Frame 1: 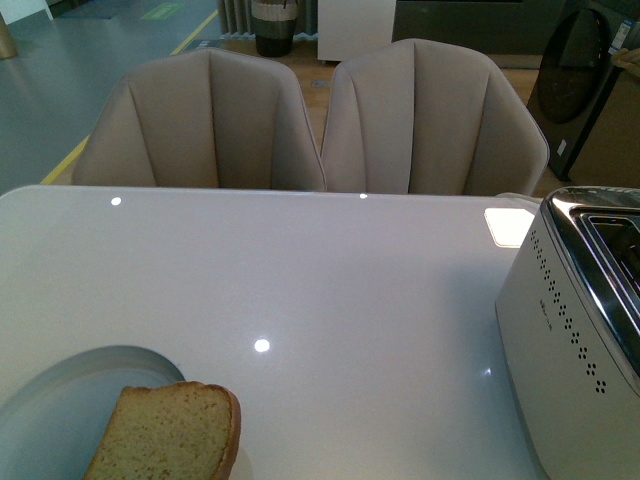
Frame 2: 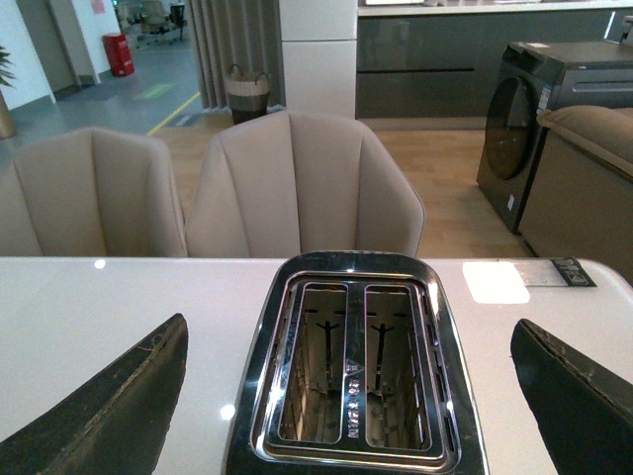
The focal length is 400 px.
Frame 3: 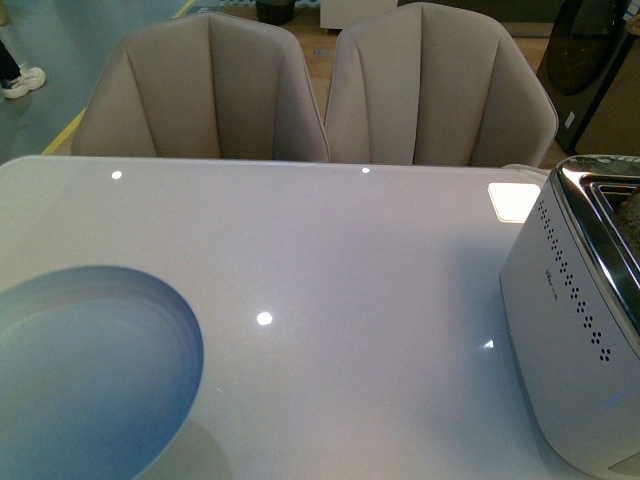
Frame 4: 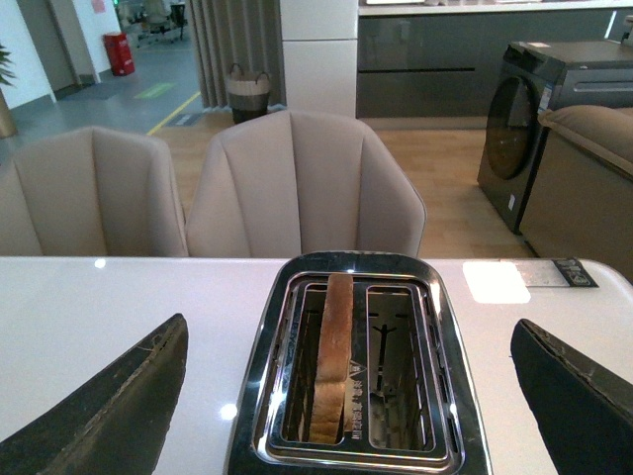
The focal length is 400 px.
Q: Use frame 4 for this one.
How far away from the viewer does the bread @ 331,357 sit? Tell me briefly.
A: Approximately 9.4 inches.
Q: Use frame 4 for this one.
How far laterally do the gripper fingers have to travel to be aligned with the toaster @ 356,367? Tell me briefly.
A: My estimate is 0.7 inches to the right.
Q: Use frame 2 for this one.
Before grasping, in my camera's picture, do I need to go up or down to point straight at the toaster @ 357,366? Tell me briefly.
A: The gripper should go down.
